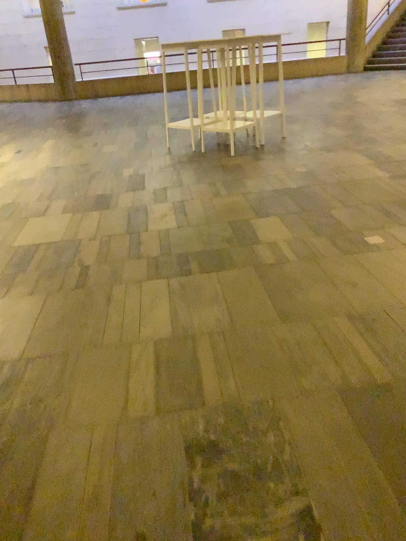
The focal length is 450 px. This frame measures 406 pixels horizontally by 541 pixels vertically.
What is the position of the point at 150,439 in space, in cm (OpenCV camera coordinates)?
(-17, 59, 150)

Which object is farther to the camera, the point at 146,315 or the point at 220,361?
the point at 146,315

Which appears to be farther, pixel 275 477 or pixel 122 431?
pixel 122 431

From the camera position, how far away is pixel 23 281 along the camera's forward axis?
2.67m

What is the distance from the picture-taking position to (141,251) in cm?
291

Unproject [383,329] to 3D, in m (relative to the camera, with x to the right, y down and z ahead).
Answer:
(0.78, 0.28, 1.93)

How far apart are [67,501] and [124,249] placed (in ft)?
6.01

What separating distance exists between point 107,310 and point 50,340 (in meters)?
0.32

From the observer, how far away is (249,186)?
4.00 meters

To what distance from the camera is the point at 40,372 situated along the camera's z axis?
187cm

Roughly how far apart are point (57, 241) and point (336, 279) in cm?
195

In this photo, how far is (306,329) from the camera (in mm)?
1986

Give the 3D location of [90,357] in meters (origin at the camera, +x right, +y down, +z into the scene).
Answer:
(-0.48, 0.40, 1.93)

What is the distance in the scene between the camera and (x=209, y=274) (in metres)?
2.54

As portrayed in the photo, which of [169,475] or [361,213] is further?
[361,213]

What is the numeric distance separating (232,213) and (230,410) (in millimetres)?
2031

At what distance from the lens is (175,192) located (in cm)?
399

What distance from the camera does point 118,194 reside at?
4082mm

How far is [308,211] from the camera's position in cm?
331

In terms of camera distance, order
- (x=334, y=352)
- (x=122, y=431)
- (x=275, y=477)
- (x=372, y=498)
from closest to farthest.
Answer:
1. (x=372, y=498)
2. (x=275, y=477)
3. (x=122, y=431)
4. (x=334, y=352)

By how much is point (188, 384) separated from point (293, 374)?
1.35 feet

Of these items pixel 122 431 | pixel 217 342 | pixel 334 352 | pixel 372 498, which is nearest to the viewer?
pixel 372 498

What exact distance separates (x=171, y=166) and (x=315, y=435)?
149 inches
